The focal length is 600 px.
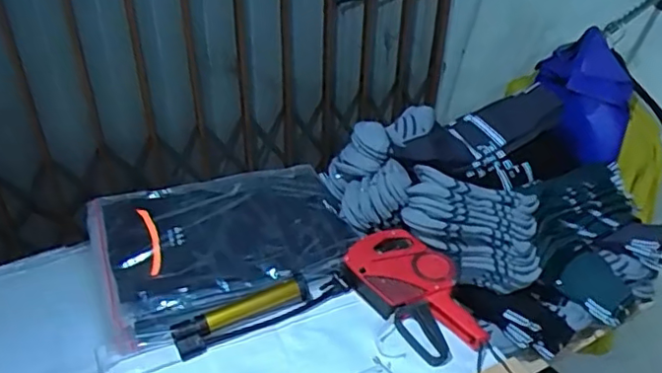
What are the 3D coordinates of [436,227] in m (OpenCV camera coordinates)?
(0.155, 0.060, 0.885)

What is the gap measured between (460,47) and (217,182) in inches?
50.75

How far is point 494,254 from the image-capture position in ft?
3.009

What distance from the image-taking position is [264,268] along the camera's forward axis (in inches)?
33.99

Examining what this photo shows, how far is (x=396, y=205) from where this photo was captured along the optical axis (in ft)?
3.099

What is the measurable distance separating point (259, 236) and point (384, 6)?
53.47 inches

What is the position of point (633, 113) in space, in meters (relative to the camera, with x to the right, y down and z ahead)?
(0.673, -0.161, 1.342)

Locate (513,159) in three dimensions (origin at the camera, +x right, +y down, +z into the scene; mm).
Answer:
(359, -53, 1186)

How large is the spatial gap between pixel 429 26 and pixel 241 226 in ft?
5.008

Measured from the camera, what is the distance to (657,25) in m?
1.485

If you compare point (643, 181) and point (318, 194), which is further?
point (643, 181)

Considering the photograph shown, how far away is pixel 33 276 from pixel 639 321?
5.006ft

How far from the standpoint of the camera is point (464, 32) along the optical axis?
2.050 metres

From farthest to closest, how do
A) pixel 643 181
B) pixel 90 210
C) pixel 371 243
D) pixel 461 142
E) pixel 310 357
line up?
pixel 643 181
pixel 461 142
pixel 90 210
pixel 371 243
pixel 310 357

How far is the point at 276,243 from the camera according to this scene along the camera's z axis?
90.6cm

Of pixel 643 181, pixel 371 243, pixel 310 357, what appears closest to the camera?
pixel 310 357

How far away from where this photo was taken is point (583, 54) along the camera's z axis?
4.298 feet

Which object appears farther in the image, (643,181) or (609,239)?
(643,181)

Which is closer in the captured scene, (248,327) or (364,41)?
(248,327)

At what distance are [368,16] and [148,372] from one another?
161.4cm

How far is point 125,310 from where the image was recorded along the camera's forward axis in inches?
31.81

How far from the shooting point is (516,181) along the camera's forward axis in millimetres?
1134

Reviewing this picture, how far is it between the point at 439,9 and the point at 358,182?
1405 millimetres
